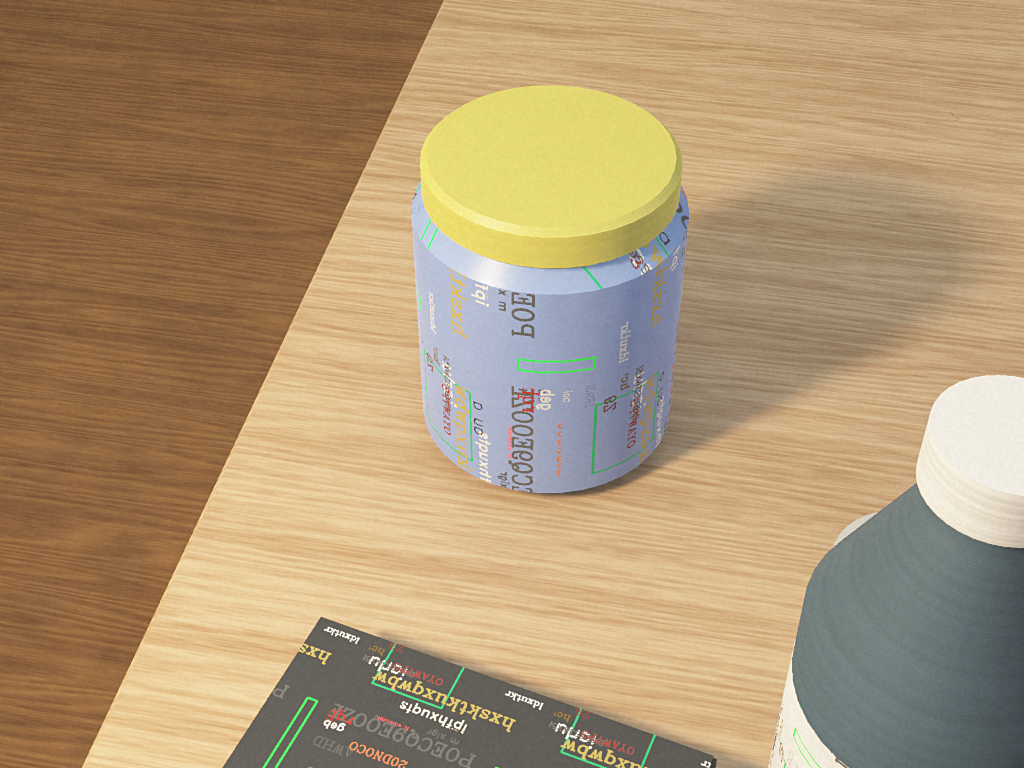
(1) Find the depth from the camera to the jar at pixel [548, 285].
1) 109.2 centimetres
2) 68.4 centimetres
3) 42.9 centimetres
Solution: 3
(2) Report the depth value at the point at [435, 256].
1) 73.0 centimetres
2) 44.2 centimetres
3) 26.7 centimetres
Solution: 2
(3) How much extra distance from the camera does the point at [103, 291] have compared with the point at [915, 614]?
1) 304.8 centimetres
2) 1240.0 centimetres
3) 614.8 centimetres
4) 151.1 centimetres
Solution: 4
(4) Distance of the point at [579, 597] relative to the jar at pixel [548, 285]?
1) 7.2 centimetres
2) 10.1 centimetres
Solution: 2
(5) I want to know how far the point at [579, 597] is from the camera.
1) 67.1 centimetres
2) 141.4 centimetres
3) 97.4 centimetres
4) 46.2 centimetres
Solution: 4
